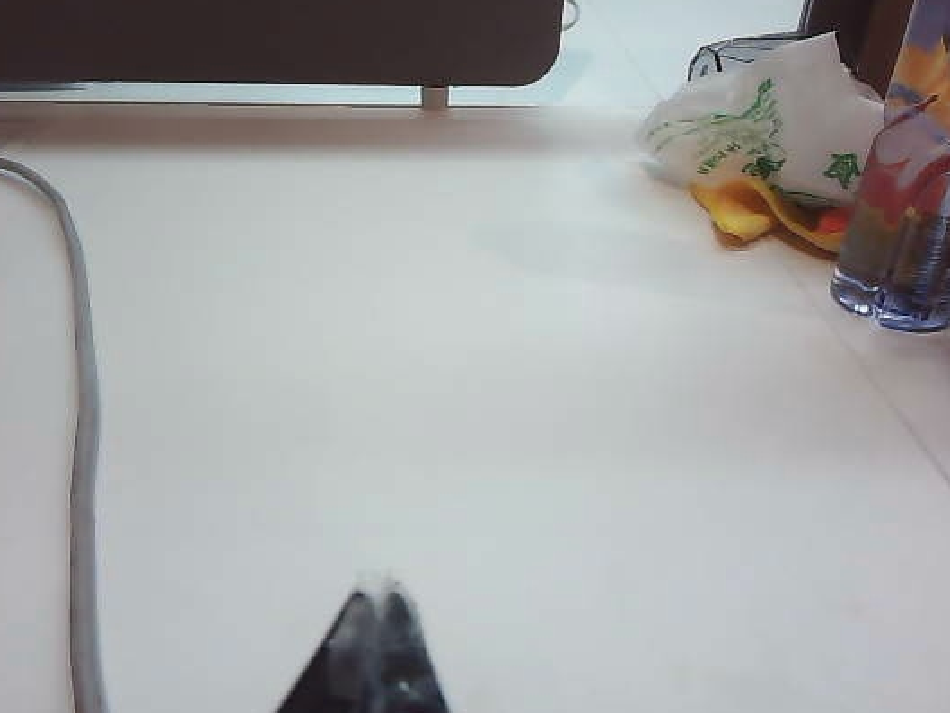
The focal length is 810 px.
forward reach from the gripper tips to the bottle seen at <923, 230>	292 millimetres
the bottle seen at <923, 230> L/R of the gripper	right
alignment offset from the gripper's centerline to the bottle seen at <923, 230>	230 millimetres right, 99 millimetres down
